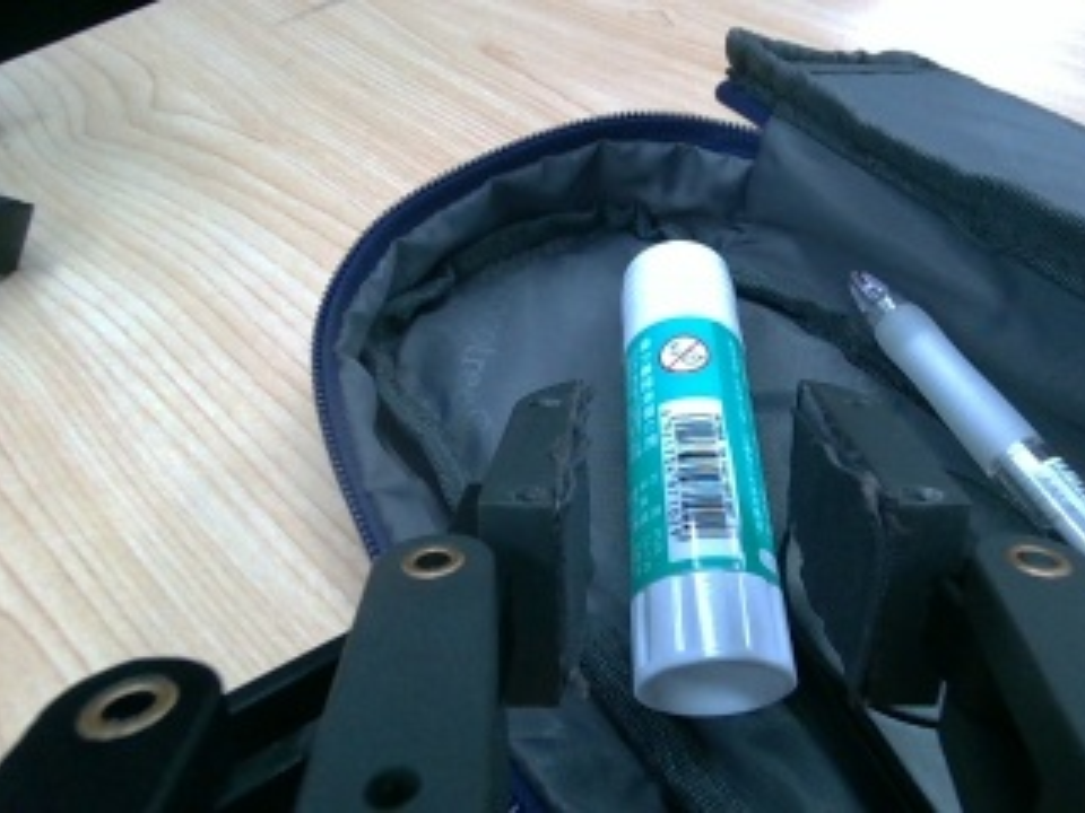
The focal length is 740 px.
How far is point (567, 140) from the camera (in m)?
0.169
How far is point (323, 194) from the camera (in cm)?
23.6
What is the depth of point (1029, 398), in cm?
14.7
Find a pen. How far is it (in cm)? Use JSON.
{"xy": [1012, 452], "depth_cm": 13.8}
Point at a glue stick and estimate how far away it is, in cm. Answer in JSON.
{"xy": [706, 614], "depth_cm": 8.9}
